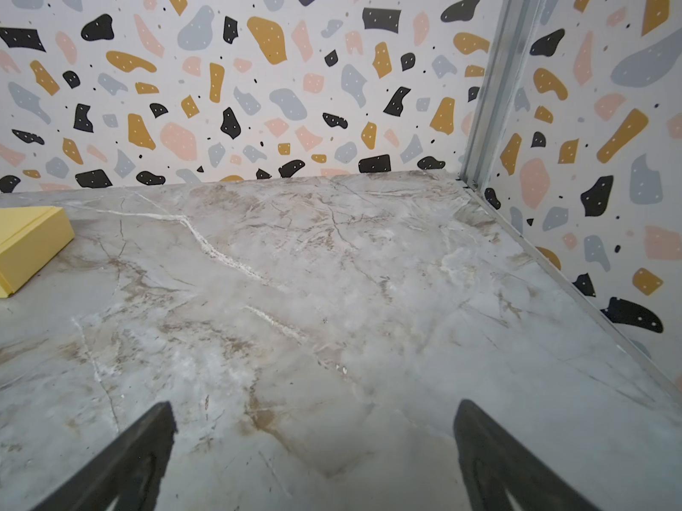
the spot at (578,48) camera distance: 0.352 meters
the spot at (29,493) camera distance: 0.148 meters
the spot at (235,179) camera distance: 0.502 meters
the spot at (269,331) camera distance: 0.239 meters
